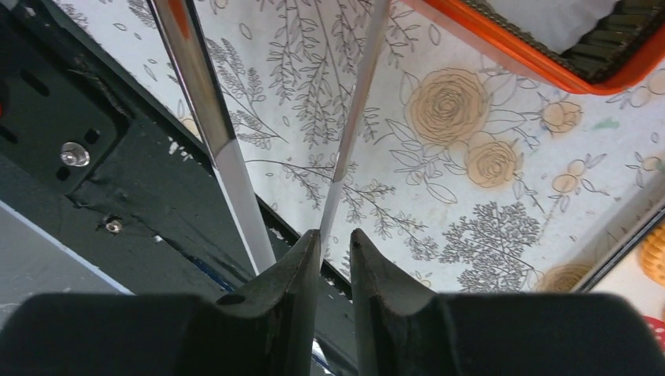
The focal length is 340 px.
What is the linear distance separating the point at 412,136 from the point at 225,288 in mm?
162

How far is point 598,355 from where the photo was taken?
0.030 meters

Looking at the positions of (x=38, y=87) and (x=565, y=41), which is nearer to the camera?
(x=565, y=41)

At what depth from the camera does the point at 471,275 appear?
219 mm

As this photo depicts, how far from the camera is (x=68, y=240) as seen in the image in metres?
0.227

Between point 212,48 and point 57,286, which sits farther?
point 57,286

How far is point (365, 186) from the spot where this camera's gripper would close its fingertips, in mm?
54

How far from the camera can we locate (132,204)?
0.211 meters

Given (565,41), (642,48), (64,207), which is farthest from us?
(64,207)

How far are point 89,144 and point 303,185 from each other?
0.121 metres

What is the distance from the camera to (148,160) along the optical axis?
197 millimetres

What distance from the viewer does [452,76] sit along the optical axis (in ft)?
0.542

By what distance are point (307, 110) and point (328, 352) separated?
0.186 m

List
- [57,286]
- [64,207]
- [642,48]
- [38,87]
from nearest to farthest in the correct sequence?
[642,48], [38,87], [64,207], [57,286]

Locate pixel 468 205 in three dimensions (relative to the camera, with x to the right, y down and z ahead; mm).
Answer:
(77, 8, 196)

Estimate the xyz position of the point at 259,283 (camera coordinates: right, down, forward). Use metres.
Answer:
(-0.019, 0.023, 0.085)

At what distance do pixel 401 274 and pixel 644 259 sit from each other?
189 mm

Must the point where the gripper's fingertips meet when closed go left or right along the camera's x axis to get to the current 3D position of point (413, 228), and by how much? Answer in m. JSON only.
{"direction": "right", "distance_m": 0.048}

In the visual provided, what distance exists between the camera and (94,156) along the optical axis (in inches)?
7.51

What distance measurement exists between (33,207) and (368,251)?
232 millimetres

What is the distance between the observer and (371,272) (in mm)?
90

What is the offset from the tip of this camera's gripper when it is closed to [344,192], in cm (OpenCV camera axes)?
(0.6, -1.8, 4.9)

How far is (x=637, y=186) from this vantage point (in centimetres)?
18.3

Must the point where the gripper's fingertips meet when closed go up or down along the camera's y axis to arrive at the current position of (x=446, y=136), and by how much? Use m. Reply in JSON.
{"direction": "up", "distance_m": 0.047}

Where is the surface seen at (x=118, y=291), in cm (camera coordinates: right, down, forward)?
(-15.8, 7.3, 24.5)

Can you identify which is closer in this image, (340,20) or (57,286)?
(340,20)

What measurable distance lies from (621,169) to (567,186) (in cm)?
2.7
